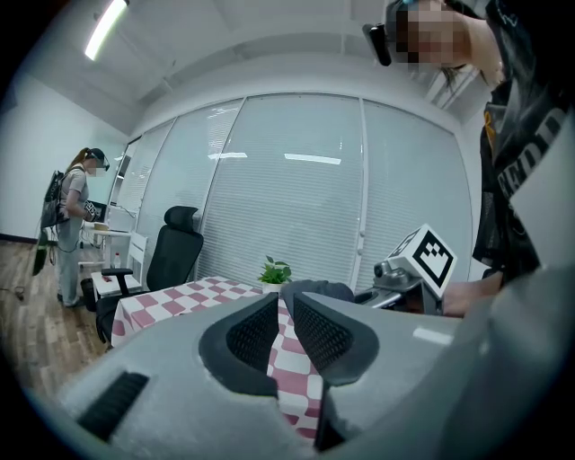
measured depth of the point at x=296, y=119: 93.6 centimeters
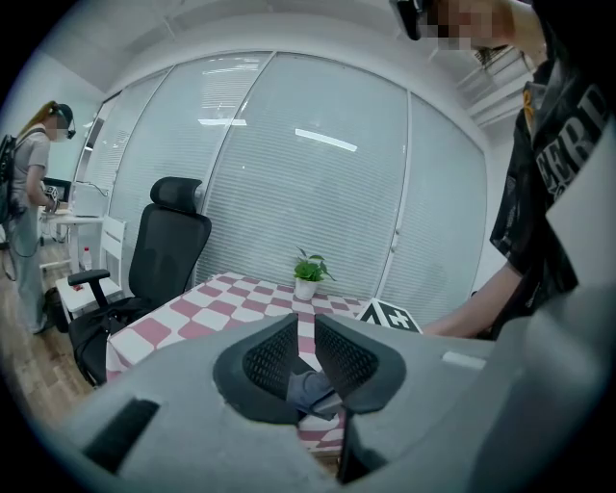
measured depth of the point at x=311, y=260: 68.8 centimeters
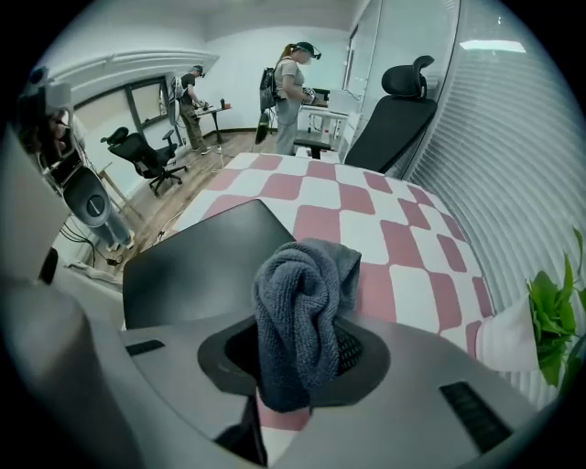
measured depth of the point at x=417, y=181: 43.6 centimeters
